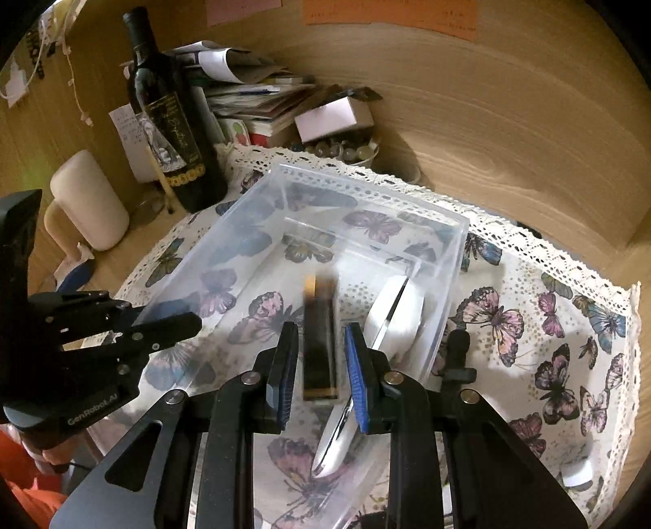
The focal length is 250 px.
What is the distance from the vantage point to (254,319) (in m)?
0.201

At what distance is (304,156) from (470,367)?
259 mm

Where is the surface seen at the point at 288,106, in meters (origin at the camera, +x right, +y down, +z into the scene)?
(-0.034, -0.184, 0.237)

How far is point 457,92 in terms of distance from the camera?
0.197 metres

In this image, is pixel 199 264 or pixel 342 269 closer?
pixel 199 264

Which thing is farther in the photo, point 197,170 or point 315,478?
point 197,170

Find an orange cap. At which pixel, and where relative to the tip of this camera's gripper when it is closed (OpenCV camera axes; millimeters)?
(319,342), offset (-1, -1, -6)

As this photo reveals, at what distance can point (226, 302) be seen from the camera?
0.691 ft

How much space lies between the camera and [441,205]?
0.237 meters

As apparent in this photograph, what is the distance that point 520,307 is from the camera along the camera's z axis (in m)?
0.183

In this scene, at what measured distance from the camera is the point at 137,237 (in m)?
0.297

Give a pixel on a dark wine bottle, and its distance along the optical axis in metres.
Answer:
(167, 122), 0.197 metres

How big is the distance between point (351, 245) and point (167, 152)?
230mm

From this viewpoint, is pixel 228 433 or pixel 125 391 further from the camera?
pixel 125 391

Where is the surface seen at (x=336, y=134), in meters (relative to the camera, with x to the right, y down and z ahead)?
(0.021, -0.159, 0.263)

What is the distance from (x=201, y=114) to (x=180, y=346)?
0.253 m

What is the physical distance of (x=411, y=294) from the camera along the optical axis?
0.159 meters

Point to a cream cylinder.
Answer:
[87, 203]

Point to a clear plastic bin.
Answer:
(455, 244)

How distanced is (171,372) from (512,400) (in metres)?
0.287

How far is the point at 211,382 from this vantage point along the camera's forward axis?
0.560 ft
